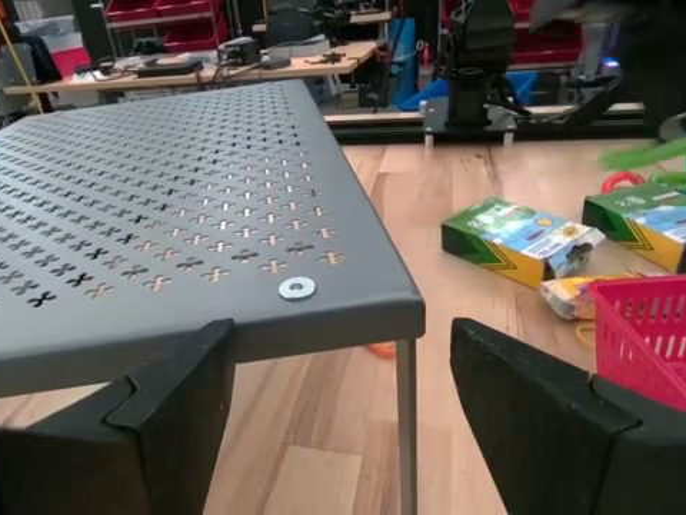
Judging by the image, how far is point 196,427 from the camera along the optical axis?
0.078 m

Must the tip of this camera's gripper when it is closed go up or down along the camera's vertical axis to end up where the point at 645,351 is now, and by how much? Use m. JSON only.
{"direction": "down", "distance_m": 0.023}

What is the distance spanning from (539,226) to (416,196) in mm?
166

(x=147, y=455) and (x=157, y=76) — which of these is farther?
(x=157, y=76)

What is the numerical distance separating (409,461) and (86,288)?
108 millimetres

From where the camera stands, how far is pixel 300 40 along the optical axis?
2381 mm

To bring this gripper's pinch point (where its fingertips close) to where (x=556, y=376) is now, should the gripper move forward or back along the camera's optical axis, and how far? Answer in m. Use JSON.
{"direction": "back", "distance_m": 0.033}

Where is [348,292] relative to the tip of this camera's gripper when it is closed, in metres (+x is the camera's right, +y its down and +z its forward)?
(0.000, -0.012, 0.002)

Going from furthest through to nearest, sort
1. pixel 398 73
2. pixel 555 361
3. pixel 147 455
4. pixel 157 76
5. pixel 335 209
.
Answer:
1. pixel 398 73
2. pixel 157 76
3. pixel 335 209
4. pixel 555 361
5. pixel 147 455

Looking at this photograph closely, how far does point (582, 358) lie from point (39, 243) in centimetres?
30.4

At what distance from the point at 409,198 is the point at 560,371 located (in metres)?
0.467

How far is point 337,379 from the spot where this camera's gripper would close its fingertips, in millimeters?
198

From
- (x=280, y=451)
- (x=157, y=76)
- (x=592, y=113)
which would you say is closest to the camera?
(x=280, y=451)

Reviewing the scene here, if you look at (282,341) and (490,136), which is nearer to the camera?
(282,341)

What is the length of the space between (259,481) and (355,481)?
0.050 m

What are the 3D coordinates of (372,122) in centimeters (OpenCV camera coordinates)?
(4.5, -21.6, 74.9)

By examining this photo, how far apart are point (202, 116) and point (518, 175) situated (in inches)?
16.05

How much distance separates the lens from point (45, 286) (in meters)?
0.125

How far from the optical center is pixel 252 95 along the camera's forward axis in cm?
33.7

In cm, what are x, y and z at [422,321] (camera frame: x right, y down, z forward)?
(1.8, 1.5, 11.1)

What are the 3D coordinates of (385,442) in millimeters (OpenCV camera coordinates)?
(23, 102, 256)

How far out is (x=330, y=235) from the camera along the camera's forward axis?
13.8 cm

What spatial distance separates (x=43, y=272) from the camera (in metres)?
0.132

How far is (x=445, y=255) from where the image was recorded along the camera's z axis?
42.1 centimetres

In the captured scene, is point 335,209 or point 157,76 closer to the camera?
point 335,209

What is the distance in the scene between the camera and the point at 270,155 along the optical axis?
0.209m

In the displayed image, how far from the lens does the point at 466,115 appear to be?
2.215 ft
